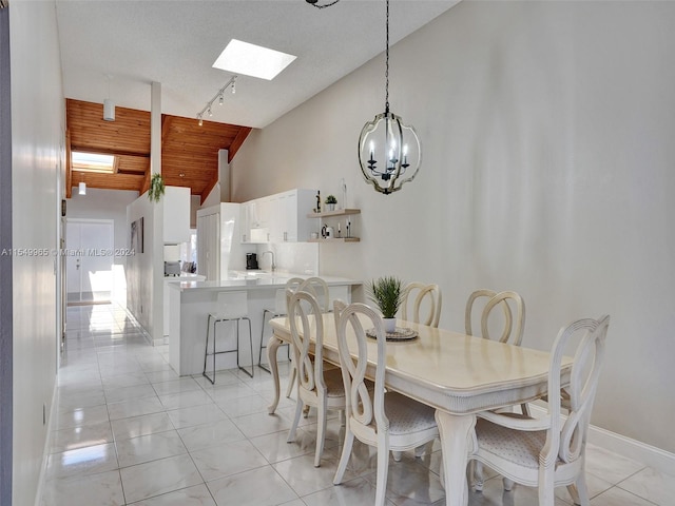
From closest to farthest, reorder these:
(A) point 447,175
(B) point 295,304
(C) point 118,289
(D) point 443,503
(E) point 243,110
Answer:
(D) point 443,503
(B) point 295,304
(A) point 447,175
(E) point 243,110
(C) point 118,289

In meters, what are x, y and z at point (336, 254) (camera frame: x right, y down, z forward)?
(-0.01, 0.02, 5.80)

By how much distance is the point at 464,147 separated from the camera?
3887 mm

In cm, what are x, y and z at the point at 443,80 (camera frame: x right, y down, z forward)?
(100, -162, 410)

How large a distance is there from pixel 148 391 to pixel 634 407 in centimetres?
379

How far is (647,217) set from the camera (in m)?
2.63

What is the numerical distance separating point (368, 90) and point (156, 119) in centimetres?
286

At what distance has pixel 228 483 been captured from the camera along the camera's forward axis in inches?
95.6

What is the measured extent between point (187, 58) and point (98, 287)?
8.44 m

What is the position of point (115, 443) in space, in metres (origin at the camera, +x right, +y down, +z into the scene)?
(-1.48, 1.27, 2.91)

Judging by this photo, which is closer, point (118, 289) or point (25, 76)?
point (25, 76)

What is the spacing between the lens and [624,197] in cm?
274

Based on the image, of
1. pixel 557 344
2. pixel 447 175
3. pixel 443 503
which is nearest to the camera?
pixel 557 344

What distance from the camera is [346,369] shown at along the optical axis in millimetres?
2316

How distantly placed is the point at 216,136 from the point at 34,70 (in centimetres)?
721

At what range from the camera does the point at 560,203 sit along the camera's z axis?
10.2 ft

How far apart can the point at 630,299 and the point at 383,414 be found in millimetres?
1785

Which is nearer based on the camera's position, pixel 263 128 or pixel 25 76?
pixel 25 76

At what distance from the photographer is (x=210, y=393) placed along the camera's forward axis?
3900mm

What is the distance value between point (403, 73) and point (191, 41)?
2226 mm

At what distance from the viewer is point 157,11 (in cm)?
396

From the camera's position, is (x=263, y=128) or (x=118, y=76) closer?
(x=118, y=76)

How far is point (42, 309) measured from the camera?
7.59 ft
